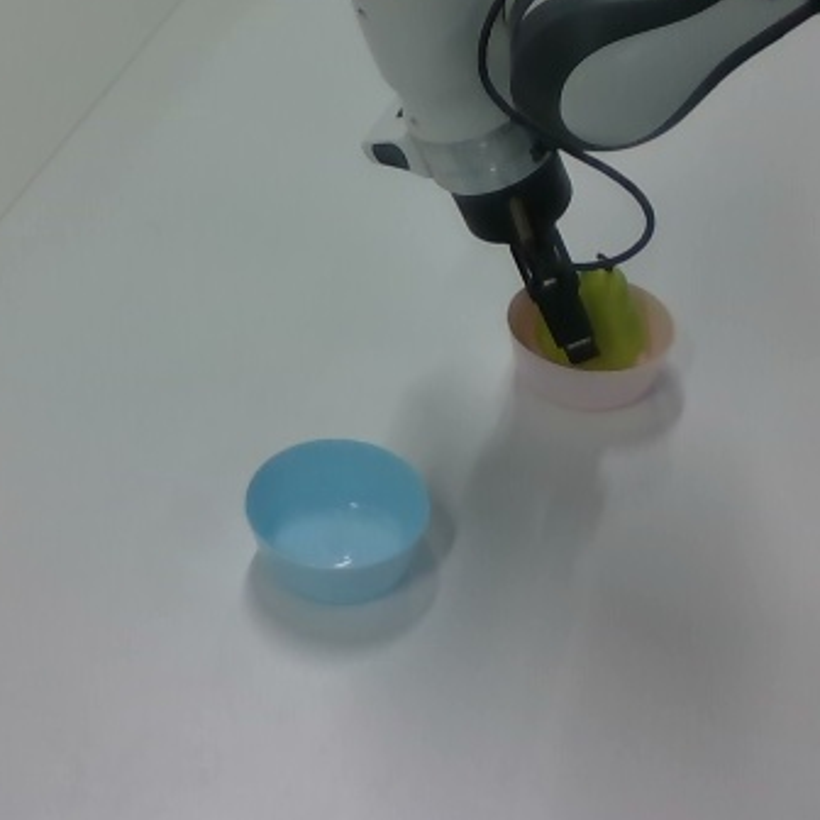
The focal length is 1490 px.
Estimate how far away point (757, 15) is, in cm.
76.8
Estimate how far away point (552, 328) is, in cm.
98.1
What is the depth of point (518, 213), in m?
0.958
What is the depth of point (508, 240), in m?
0.975
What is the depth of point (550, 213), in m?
0.965
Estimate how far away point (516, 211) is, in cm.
95.7
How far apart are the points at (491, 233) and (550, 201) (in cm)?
4.3
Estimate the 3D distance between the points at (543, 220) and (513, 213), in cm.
2.2
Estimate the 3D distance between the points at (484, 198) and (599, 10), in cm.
20.5
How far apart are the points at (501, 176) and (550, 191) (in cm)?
4.8
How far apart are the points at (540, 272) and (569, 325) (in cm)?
4.9
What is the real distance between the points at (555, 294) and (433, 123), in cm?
14.6
